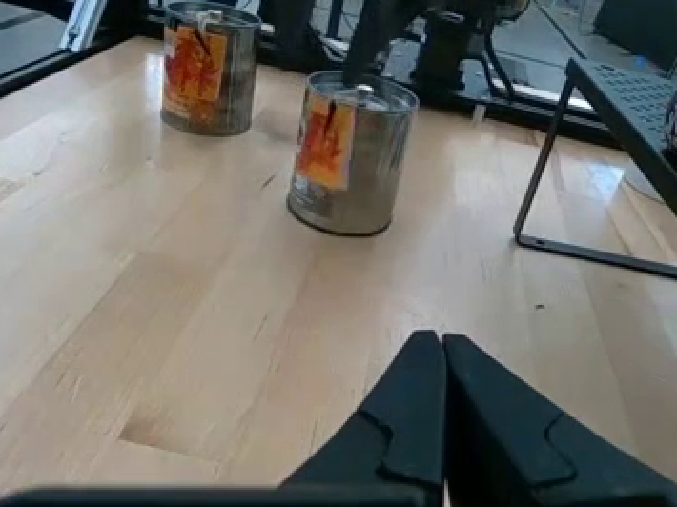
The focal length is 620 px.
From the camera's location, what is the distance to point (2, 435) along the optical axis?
0.811 ft

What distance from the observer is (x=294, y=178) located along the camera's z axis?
0.422 meters

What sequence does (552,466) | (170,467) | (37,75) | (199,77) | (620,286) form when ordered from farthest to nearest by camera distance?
(37,75) > (199,77) > (620,286) > (170,467) > (552,466)

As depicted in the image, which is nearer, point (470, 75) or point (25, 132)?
point (25, 132)

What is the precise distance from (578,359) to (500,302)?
6.0cm

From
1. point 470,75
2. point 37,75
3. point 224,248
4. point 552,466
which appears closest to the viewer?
point 552,466

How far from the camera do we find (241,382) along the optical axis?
11.45 inches

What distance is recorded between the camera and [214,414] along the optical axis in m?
0.272

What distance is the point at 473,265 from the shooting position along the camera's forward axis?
0.415m

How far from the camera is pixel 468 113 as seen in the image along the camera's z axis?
2.250 ft

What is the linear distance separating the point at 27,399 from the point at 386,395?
23.2 centimetres

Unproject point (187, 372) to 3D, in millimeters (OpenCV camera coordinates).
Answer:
(-68, 55, 290)

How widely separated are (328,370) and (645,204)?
401 millimetres

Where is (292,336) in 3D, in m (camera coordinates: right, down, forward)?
(-0.023, 0.043, 0.324)

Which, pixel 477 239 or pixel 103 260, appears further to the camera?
pixel 477 239

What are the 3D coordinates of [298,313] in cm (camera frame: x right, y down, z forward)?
(-2.1, 3.3, 34.0)

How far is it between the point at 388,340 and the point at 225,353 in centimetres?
8.6

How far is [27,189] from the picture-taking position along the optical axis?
39.7 cm

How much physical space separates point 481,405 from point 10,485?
215 millimetres

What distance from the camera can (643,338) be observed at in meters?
0.379

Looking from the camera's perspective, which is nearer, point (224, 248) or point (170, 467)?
point (170, 467)

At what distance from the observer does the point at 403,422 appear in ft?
0.233
